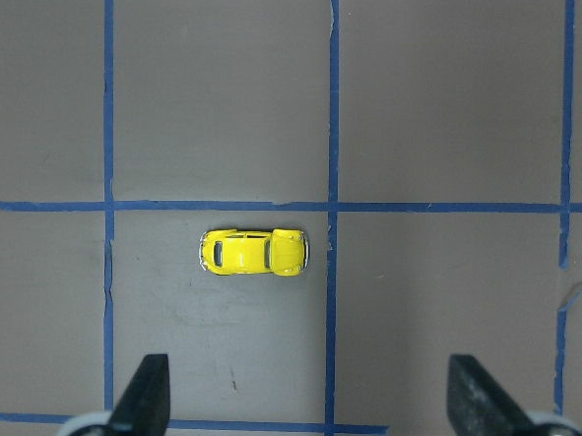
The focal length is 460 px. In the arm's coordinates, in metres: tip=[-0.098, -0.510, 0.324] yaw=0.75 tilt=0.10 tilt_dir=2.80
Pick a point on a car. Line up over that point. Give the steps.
Car: at (254, 253)
Going straight down, the gripper lands at: (295, 251)
Offset right in the picture ≈ -0.041 m
Offset up in the picture ≈ 0.000 m
Picture right, in the arm's axes = (cos(yaw), sin(yaw)) = (cos(0.75), sin(0.75)) = (0.732, 0.682)
Picture up, in the arm's axes = (-sin(yaw), cos(yaw)) = (-0.682, 0.732)
Move = offset right × picture right + offset up × picture up = -0.041 × (0.732, 0.682) + 0.000 × (-0.682, 0.732) = (-0.030, -0.028) m
Target = tip + move = (-0.098, -0.510) + (-0.030, -0.028) = (-0.128, -0.538) m
Length of the move = √((-0.030)² + (-0.028)²) = 0.041 m
Lined up before moving (within 0.02 m)? 0.041 ≥ 0.02, so no
